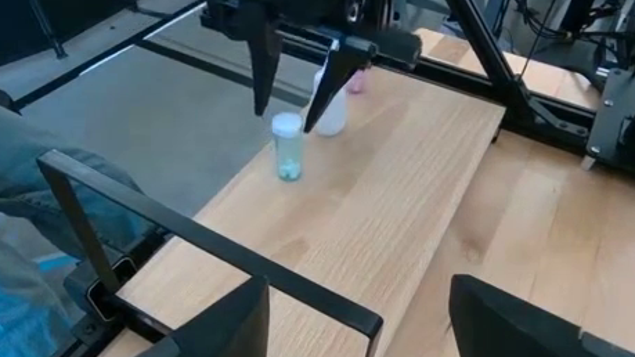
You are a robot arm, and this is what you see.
gripper advance to level with the white bottle at (x=335, y=123):
37.6 centimetres.
the white bottle at (x=335, y=123) left-right offset:
Left 0.6 centimetres.
